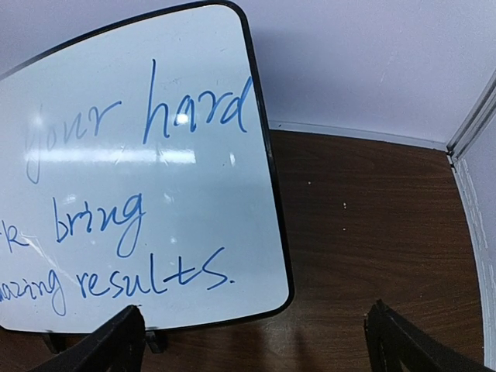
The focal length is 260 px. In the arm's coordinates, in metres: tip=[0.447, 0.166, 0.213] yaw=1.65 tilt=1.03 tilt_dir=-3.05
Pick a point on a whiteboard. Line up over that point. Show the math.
Whiteboard: pixel (140, 194)
Spot straight below the gripper: (261, 339)
Offset right in the image ~ -0.096 m
Offset up in the image ~ 0.104 m
Image right, in the arm's axes = (cos(yaw), sin(yaw)) = (cos(1.65), sin(1.65)) = (-0.079, 0.997)
Image up, in the arm's axes = (-sin(yaw), cos(yaw)) = (-0.997, -0.079)
Move = offset right * image right + offset up * image up = -0.096 * (-0.079, 0.997) + 0.104 * (-0.997, -0.079) = (-0.096, -0.104) m
New position = tip + move = (0.447, 0.166) + (-0.096, -0.104) = (0.351, 0.062) m
Distance to move = sqrt((-0.096)**2 + (-0.104)**2) = 0.142 m
Lined up to begin with (within 0.02 m)? 0.142 >= 0.02, so no
